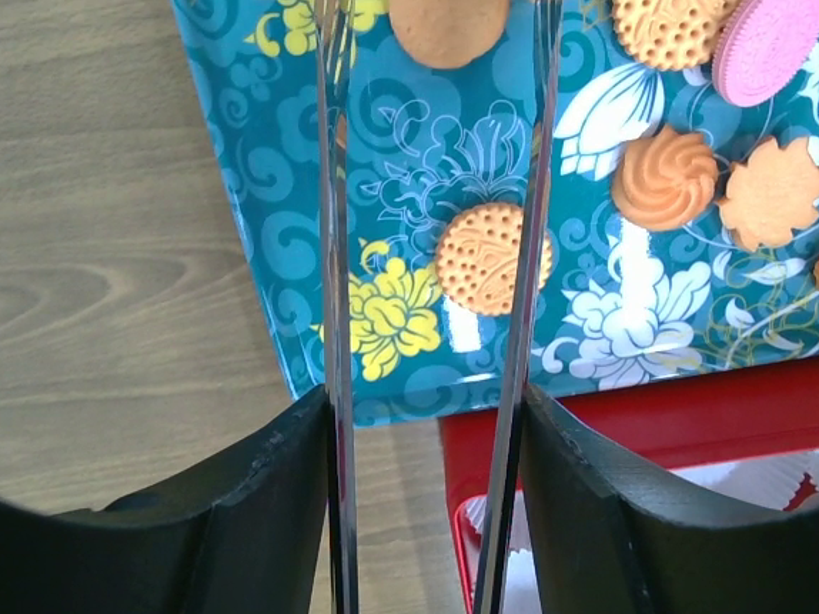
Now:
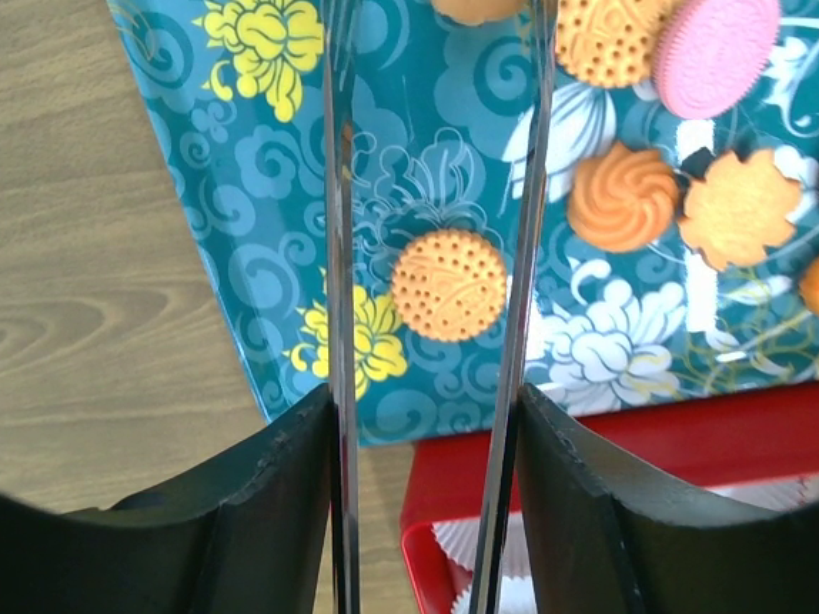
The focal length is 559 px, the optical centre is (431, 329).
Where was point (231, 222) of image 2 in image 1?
[266, 187]
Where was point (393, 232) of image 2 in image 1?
[438, 203]
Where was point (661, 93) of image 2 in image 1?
[718, 78]
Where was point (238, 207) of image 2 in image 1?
[275, 172]
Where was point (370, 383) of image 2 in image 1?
[400, 358]
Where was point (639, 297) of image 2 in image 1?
[670, 275]
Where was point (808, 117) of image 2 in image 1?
out of view
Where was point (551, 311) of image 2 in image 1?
[587, 288]
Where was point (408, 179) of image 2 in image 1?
[459, 150]
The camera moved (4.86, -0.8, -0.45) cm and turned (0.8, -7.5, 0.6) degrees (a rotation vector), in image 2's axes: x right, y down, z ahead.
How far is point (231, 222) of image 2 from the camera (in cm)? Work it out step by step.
Match in image 1: (266, 187)
Lens distortion: small
With the camera's turn undone = (266, 187) rotated by (-0.8, 7.5, -0.6) degrees = (342, 201)
Parallax in x = 342 − 231 = 111 px
Pixels from centre = 342 − 431 = -89 px
Depth = (focal length × move right − pixels from centre × move ahead) / parallax = (559 × 4.86 − (-89) × (-0.45)) / 111 = (2716.74 − 40.05) / 111 = 2676.69 / 111 = 24.1 cm
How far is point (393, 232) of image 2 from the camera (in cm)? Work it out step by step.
Match in image 1: (438, 203)
Lens distortion: small
With the camera's turn undone = (438, 203) rotated by (-0.8, 7.5, -0.6) degrees = (510, 210)
Parallax in x = 510 − 393 = 117 px
Pixels from centre = 510 − 431 = 79 px
Depth = (focal length × move right − pixels from centre × move ahead) / parallax = (559 × 4.86 − 79 × (-0.45)) / 117 = (2716.74 − (-35.55)) / 117 = 2752.29 / 117 = 23.5 cm
